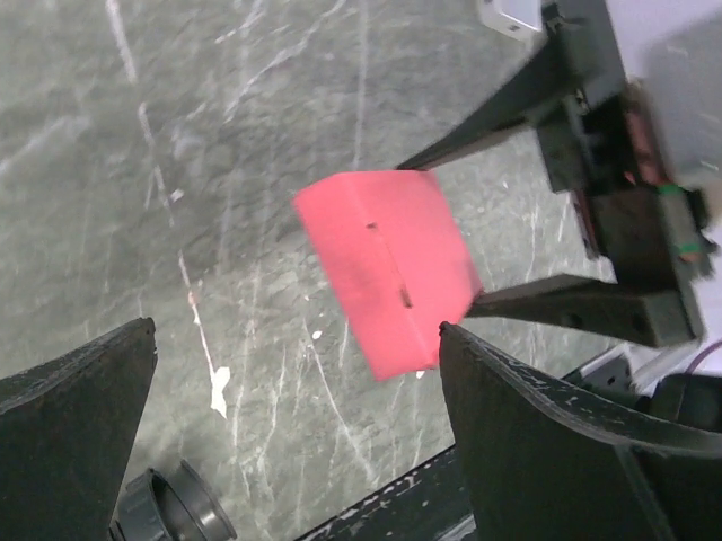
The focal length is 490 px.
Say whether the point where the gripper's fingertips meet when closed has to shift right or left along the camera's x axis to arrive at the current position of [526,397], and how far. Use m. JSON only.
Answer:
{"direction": "right", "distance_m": 0.050}

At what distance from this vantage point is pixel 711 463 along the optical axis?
5.1 centimetres

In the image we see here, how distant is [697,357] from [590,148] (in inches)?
24.03

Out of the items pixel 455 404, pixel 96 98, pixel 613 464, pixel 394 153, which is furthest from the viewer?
pixel 394 153

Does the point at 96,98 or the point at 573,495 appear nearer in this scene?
the point at 573,495

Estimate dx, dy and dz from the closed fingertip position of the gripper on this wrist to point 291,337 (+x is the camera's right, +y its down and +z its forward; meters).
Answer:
(-0.031, 0.031, 0.207)

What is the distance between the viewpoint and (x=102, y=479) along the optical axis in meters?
0.107

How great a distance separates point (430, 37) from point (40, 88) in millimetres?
343

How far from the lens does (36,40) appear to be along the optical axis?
10.79 inches

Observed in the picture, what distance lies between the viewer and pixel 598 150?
231mm

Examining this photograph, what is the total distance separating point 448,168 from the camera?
1.531ft

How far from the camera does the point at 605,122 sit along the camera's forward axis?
22.4 centimetres

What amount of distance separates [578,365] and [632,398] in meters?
0.058

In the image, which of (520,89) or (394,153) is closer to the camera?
(520,89)

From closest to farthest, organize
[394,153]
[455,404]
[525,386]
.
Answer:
[525,386], [455,404], [394,153]

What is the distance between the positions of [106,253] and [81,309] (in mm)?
37

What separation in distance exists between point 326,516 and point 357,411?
0.079 meters

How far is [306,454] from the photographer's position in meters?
0.353

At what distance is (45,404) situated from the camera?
8.3 centimetres

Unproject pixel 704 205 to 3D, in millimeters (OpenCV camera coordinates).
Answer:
(122, -23, 184)

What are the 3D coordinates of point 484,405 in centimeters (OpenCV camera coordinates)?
(2.7, 3.0, 11.2)

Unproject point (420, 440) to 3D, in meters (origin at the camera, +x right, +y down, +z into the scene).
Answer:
(0.049, 0.143, 0.415)

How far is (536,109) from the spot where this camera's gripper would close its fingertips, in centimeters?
14.5

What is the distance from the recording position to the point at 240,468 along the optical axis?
323 mm

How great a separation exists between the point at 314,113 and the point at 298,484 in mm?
282

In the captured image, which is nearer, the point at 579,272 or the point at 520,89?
the point at 520,89

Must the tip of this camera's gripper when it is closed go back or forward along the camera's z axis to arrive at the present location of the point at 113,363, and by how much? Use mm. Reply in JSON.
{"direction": "back", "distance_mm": 35}
